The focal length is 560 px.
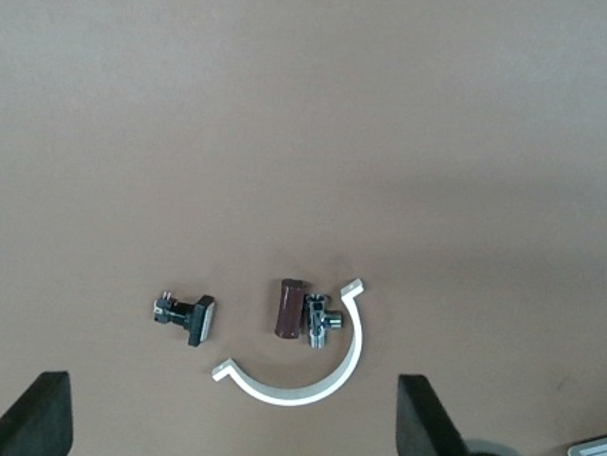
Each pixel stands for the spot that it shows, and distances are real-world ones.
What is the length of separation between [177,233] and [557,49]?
1.489 feet

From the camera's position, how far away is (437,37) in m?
0.58

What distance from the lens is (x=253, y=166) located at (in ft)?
1.98

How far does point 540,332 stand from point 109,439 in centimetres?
52.7

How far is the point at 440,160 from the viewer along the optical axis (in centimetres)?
61.0

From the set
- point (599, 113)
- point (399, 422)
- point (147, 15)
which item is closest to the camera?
point (399, 422)

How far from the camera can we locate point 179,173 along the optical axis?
602mm

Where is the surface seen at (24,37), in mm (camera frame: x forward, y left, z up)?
(562, 298, 203)

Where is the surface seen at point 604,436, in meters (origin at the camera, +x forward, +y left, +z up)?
(0.692, -0.357, -0.247)

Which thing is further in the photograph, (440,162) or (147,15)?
(440,162)

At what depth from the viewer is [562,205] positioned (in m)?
0.63

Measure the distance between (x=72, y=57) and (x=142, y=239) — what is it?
211mm

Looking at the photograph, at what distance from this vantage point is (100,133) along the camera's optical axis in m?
0.59

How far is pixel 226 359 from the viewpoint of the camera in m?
0.65

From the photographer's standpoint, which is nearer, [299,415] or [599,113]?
[599,113]

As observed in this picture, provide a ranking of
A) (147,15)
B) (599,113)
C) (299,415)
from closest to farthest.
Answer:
(147,15), (599,113), (299,415)

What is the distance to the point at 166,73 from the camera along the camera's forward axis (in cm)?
57.7

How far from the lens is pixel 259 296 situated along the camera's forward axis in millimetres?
637

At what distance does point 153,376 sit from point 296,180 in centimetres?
28.8

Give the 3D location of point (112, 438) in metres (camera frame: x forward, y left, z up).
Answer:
(0.671, 0.233, -0.255)

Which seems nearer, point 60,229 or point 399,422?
point 399,422

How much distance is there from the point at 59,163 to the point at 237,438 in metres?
0.39

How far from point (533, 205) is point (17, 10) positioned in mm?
597
